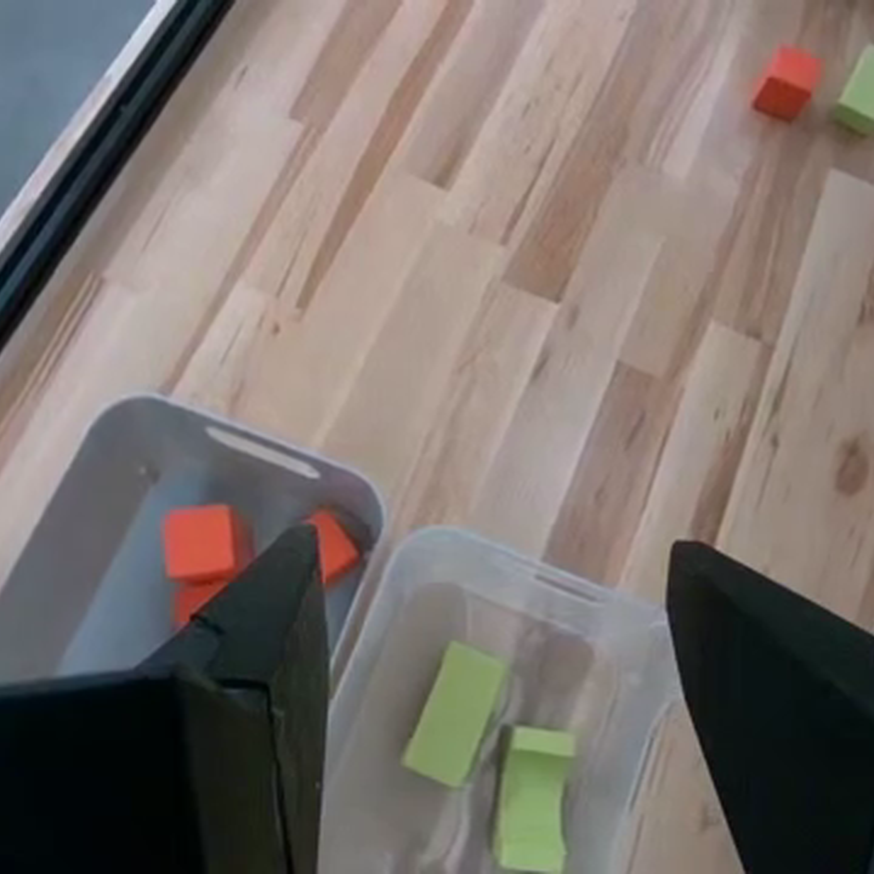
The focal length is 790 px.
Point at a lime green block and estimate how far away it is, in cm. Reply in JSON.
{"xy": [467, 690], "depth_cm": 38.4}
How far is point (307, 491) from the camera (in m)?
0.403
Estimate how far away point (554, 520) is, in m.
0.438
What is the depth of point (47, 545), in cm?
34.4
